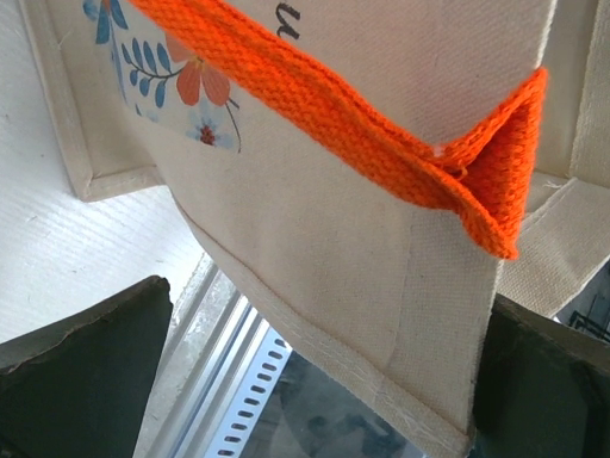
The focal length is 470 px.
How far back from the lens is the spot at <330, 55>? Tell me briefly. Its depth is about 9.3 centimeters.
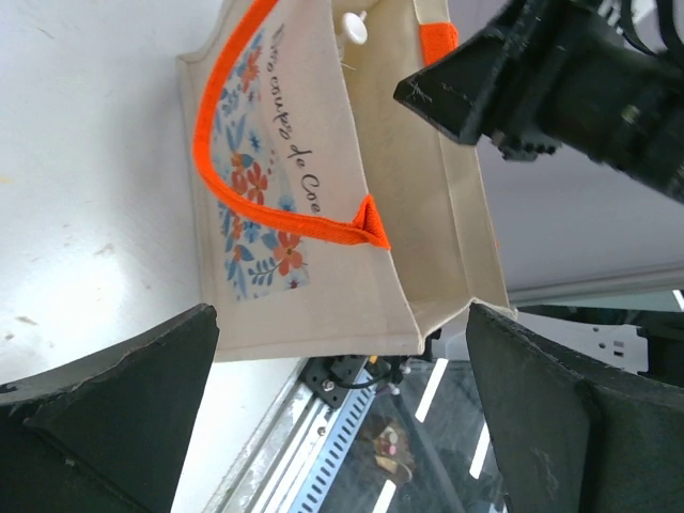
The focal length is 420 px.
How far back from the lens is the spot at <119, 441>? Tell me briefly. Its depth is about 8.9 centimeters.
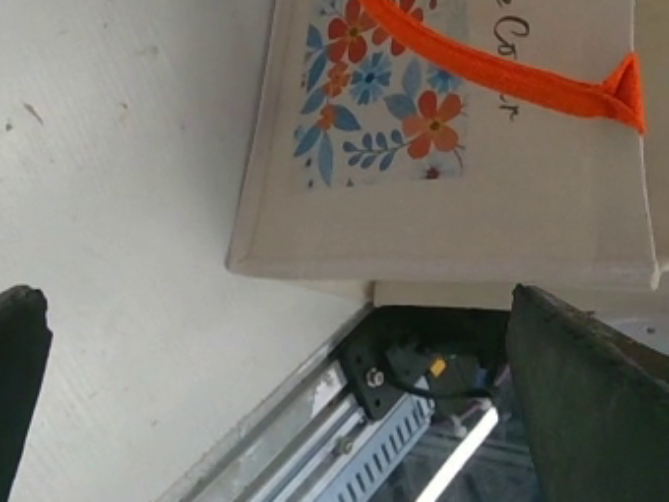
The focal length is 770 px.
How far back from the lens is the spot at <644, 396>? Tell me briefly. Its depth is about 9.2 centimeters.
